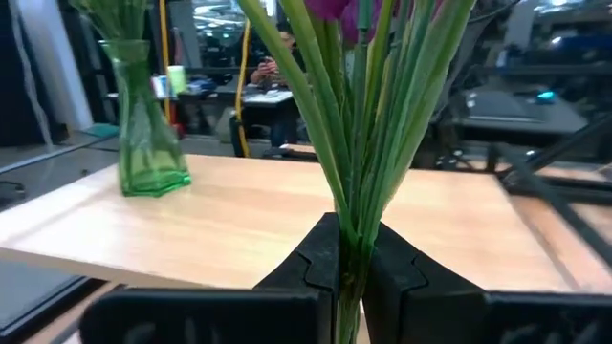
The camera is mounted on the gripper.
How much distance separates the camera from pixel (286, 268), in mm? 67 millimetres
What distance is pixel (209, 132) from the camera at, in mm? 4110 millimetres
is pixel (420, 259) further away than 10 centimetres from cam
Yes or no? no
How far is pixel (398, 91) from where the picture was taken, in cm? 8.0 centimetres
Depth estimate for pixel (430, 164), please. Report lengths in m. 0.620 metres
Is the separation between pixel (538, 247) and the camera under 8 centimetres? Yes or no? no
